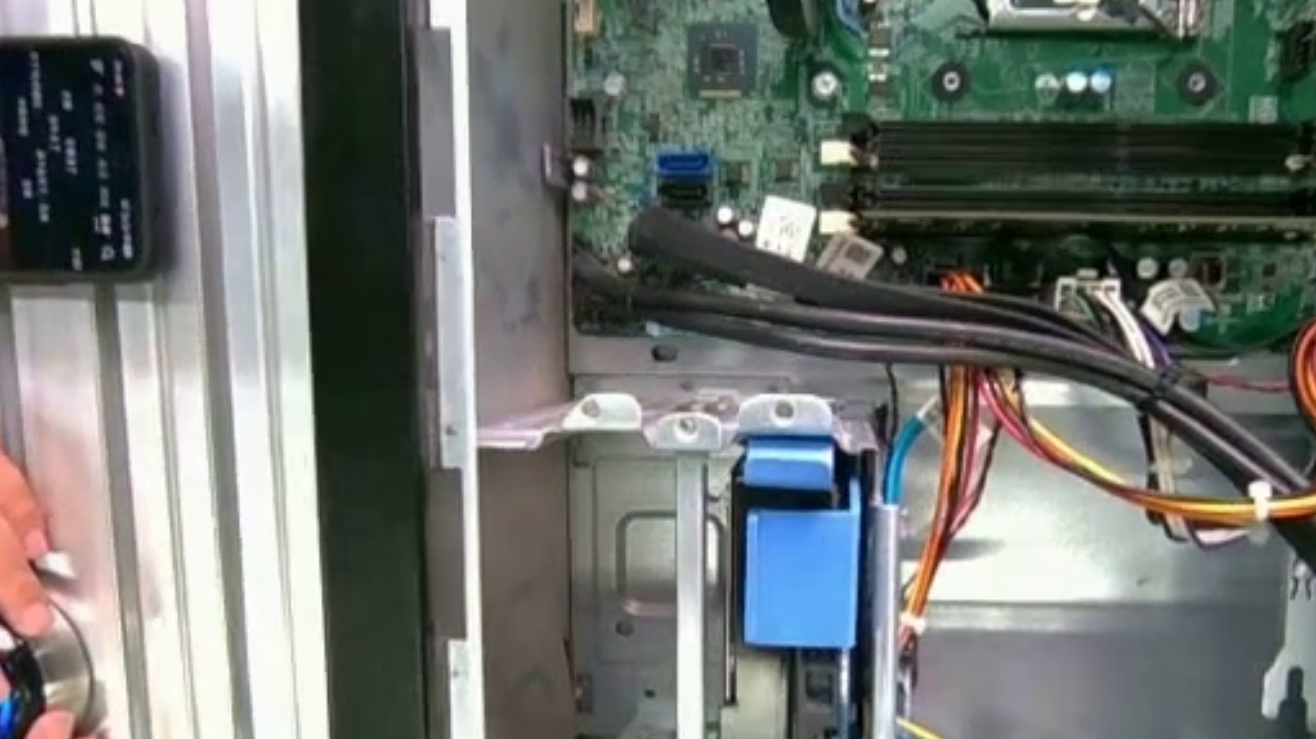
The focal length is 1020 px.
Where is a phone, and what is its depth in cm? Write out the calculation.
Position in the image: (47, 158)
Endpoints: (60, 37), (60, 279)
Size in the image = 279 − 37 = 242 px
Actual size ≈ 7.9 cm
Distance = focal length × actual size ÷ size in the image = 1020 × 7.9 ÷ 242 = 33.3 cm
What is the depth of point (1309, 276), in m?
0.313
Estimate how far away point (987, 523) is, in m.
0.346
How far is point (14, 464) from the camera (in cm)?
36.2
